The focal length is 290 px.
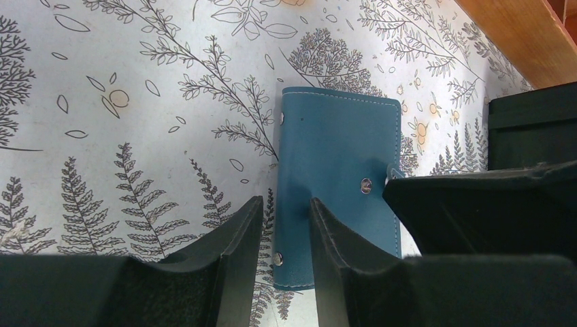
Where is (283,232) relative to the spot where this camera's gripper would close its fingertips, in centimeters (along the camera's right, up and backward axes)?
(-0.1, -1.5, -0.1)

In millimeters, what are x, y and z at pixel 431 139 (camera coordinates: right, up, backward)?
(113, 22, -233)

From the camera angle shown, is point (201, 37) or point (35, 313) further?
point (201, 37)

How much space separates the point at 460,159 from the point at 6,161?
291 mm

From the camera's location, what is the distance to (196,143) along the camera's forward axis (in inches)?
5.41

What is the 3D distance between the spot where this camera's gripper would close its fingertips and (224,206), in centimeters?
3.0

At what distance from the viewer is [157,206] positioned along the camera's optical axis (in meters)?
0.128

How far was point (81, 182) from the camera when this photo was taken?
0.114m

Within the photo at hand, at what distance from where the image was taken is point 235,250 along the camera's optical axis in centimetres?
8.1

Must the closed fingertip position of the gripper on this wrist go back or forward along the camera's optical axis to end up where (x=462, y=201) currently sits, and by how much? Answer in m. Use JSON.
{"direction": "back", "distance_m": 0.036}

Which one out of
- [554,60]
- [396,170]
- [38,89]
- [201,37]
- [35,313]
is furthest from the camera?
[554,60]

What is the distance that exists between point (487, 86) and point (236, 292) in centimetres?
31.3

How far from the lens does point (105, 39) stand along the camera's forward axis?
0.119 m

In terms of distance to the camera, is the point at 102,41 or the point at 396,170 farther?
the point at 396,170

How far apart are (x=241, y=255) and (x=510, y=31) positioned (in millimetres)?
328

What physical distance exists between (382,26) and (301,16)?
7.0 centimetres

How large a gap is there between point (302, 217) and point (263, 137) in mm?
46

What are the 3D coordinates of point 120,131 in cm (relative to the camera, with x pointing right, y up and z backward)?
(-7.1, 1.5, -12.1)

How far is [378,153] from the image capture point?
0.554ft

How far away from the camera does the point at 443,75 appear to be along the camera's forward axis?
0.244 meters

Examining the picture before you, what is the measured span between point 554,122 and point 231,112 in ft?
0.850

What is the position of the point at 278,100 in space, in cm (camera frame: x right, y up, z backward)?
(-0.6, 3.6, -16.1)

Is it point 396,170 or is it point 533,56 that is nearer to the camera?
point 396,170

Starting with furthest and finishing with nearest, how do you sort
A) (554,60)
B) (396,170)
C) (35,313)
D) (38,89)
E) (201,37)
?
1. (554,60)
2. (396,170)
3. (201,37)
4. (38,89)
5. (35,313)

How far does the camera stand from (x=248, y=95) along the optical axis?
0.152 metres

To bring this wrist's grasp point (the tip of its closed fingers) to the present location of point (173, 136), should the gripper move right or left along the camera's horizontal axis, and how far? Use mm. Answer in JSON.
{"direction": "left", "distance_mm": 51}

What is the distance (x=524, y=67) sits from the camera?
0.312 metres
